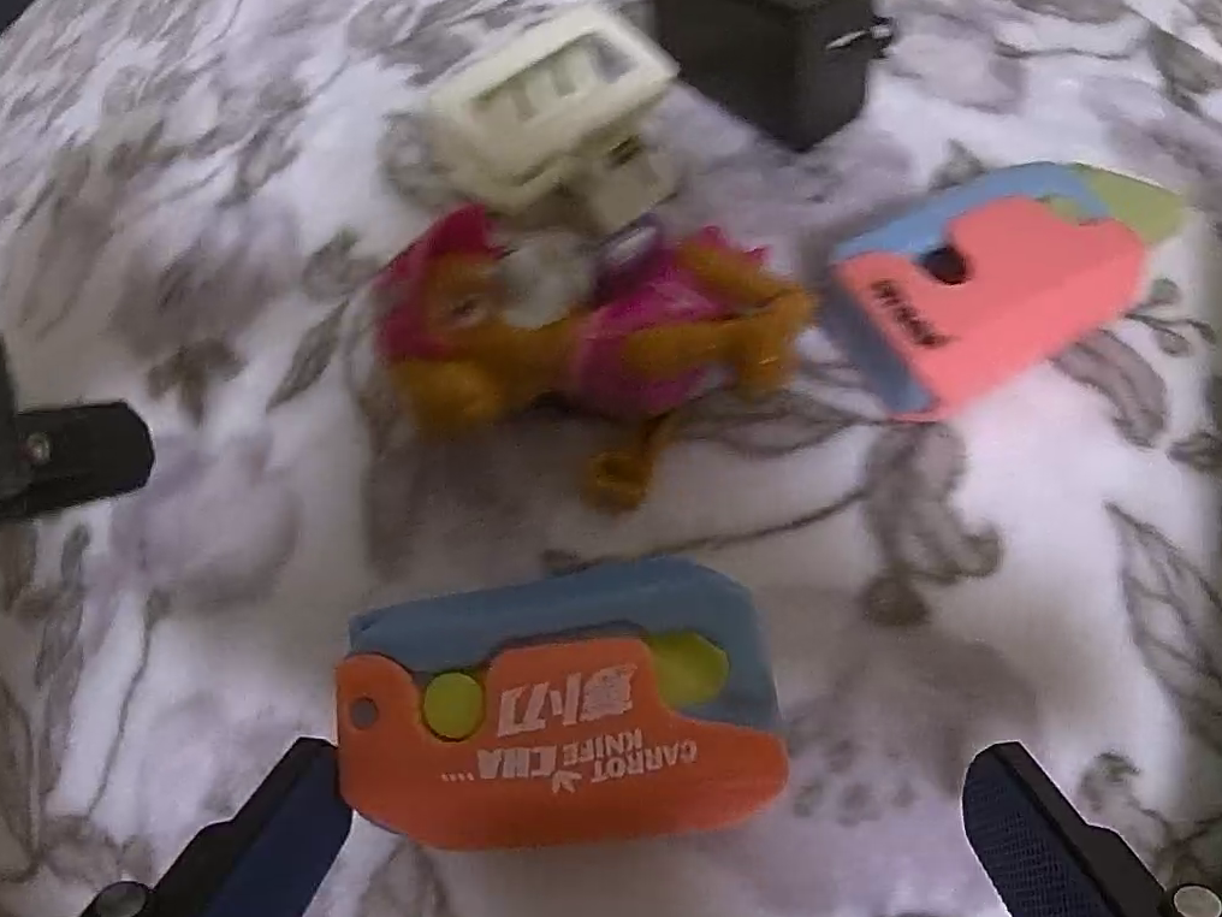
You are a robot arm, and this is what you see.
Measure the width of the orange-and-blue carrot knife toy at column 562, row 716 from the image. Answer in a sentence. From the image, the width of the orange-and-blue carrot knife toy at column 562, row 716 is estimated at 1.5 in.
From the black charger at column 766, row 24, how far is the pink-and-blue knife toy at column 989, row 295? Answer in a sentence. From the black charger to the pink-and-blue knife toy at column 989, row 295 it is 2.9 in.
